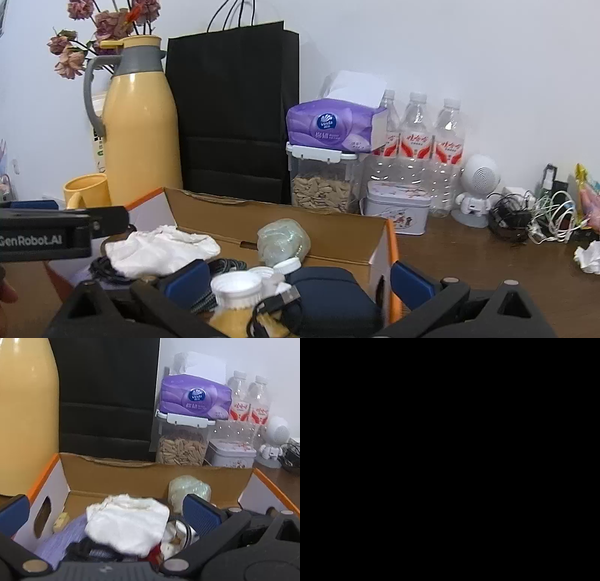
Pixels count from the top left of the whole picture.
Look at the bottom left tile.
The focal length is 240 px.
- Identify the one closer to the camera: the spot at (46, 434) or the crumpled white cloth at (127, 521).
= crumpled white cloth at (127, 521)
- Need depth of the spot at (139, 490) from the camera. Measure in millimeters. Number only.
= 384
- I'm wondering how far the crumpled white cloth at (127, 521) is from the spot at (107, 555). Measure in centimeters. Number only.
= 4.3
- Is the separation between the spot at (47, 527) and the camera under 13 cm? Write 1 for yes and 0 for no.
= 0
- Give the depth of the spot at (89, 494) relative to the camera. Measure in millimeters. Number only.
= 377
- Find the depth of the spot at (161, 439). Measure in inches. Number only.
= 19.0
